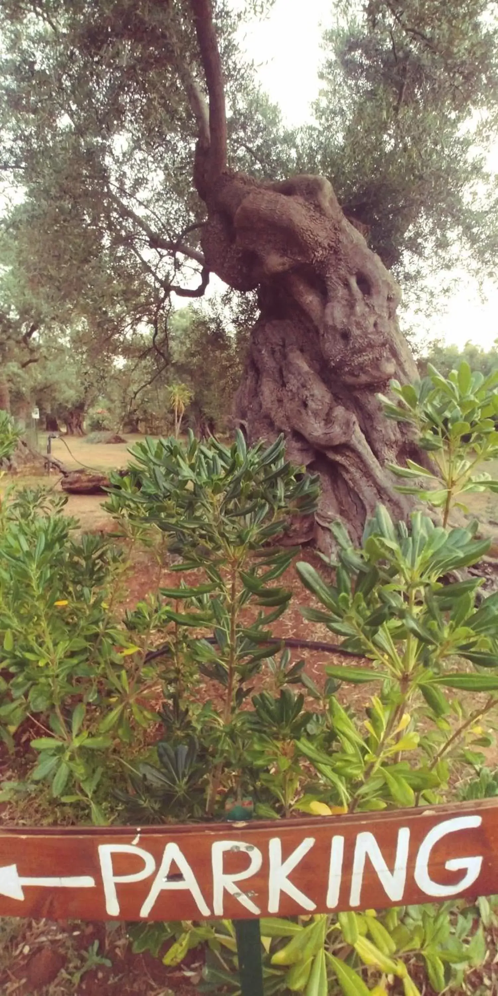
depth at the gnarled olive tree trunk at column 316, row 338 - 5.3m
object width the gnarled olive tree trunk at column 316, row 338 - 1.2m
